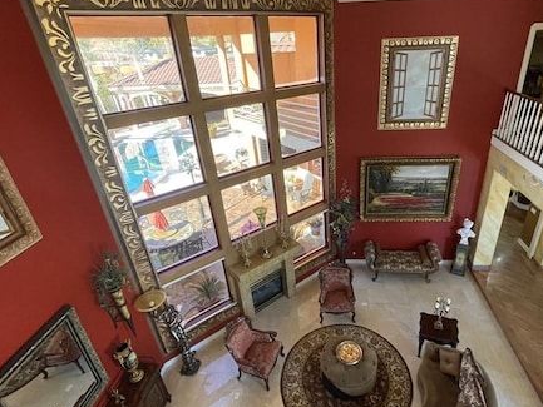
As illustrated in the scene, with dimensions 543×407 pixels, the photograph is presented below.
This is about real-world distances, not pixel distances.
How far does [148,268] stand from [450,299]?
500 cm

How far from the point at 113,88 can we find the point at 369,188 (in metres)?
4.12

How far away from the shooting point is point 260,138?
4947mm

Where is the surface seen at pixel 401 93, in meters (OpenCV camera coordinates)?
(2.11, -1.77, 4.99)

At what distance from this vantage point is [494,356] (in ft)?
14.9

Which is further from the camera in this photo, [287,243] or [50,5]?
[287,243]

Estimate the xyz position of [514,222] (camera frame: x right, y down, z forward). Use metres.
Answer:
(6.04, 0.46, 7.32)

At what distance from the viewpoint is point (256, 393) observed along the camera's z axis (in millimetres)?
4768

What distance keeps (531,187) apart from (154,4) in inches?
205

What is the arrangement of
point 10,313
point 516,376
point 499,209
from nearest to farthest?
point 10,313 < point 516,376 < point 499,209

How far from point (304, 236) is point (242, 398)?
2793mm

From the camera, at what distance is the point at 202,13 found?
3918 millimetres

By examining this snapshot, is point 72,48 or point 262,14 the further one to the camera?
point 262,14

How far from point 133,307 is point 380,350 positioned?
359cm

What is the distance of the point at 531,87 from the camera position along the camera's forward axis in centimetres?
655

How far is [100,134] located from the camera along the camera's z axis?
3.67m

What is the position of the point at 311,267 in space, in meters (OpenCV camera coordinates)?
(0.84, 1.26, 6.44)

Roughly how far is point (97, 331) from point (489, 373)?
16.8 feet

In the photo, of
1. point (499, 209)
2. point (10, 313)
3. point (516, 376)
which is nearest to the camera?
point (10, 313)

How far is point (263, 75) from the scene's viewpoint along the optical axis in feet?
15.0

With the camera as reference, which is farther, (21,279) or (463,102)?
(463,102)

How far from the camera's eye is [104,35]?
11.9 ft

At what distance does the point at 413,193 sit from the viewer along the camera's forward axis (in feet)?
18.9
